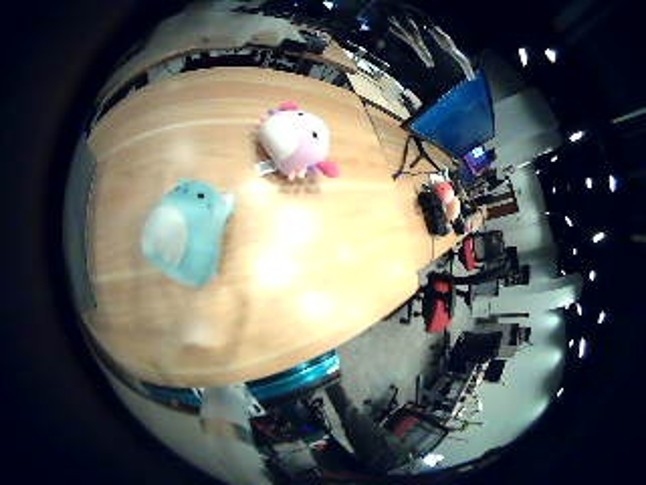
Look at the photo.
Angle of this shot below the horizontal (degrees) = 64°
